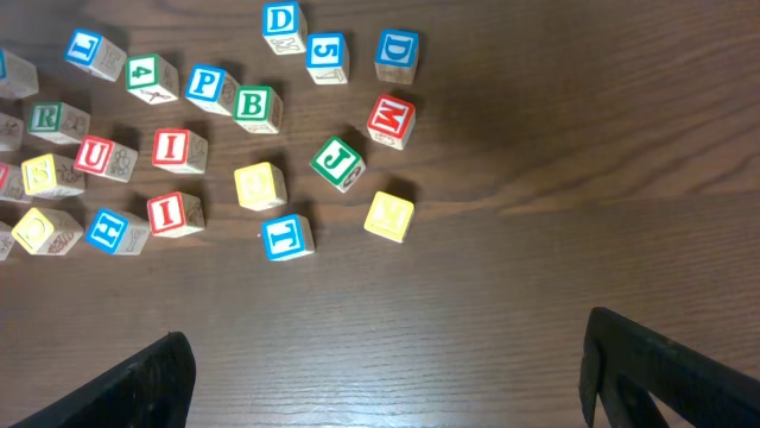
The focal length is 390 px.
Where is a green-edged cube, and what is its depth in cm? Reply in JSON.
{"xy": [257, 117], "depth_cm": 31.1}
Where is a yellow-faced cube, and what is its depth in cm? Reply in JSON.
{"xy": [392, 209], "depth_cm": 28.8}
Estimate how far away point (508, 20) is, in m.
0.329
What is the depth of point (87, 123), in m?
0.359
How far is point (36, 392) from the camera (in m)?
0.333
